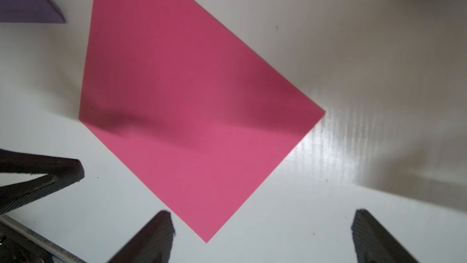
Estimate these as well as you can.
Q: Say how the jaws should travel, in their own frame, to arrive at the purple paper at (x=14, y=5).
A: Left by 16.2 cm, up by 7.4 cm, forward by 9.2 cm
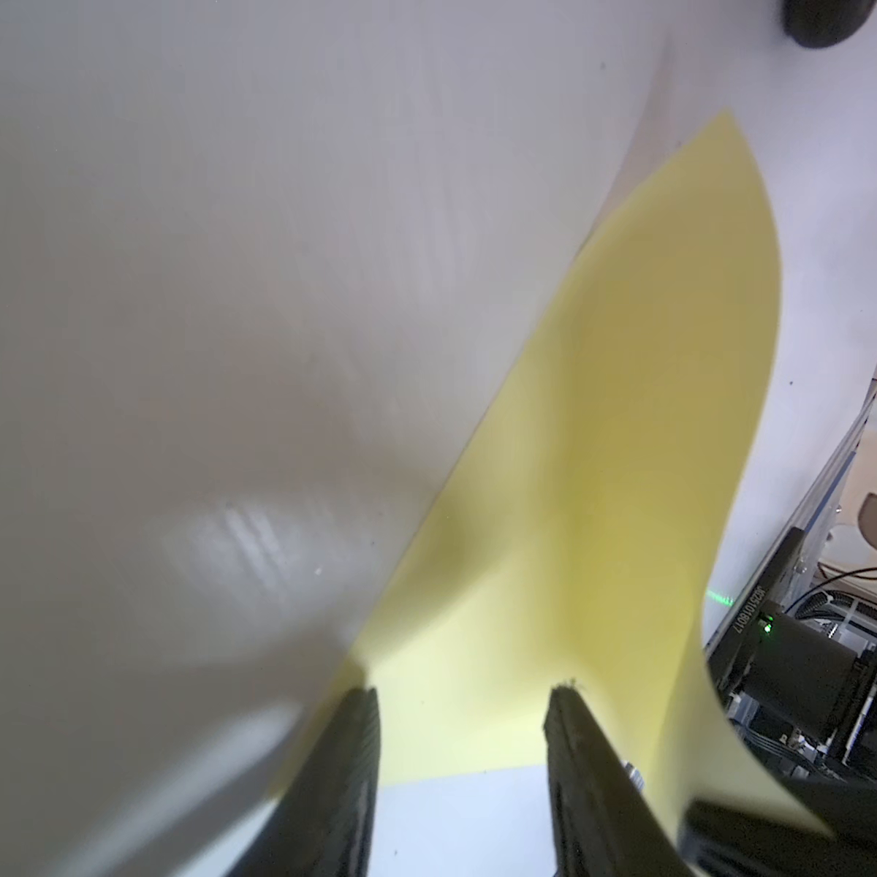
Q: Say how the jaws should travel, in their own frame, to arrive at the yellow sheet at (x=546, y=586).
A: Right by 2.1 cm, up by 0.0 cm, forward by 3.3 cm
